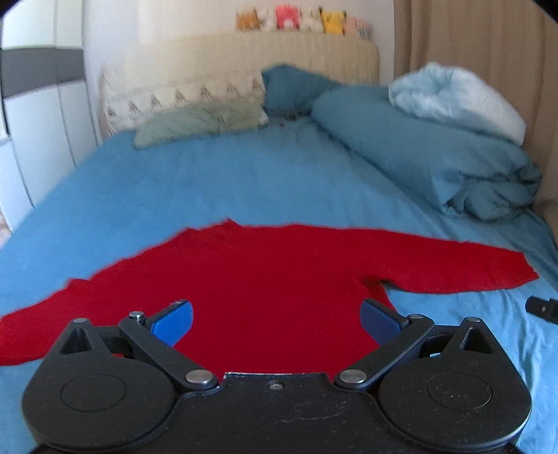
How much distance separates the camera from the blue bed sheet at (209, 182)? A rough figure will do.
Around 649 mm

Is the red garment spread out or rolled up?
Spread out flat

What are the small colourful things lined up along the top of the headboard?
They look like a row of small plush toys.

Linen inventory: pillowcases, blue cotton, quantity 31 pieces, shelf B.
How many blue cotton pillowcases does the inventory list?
31 pieces

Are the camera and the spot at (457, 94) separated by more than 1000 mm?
Nope

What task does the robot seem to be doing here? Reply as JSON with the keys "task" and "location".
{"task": "handling or folding a garment", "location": "bed"}

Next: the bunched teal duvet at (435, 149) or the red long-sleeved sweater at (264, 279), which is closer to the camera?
The red long-sleeved sweater

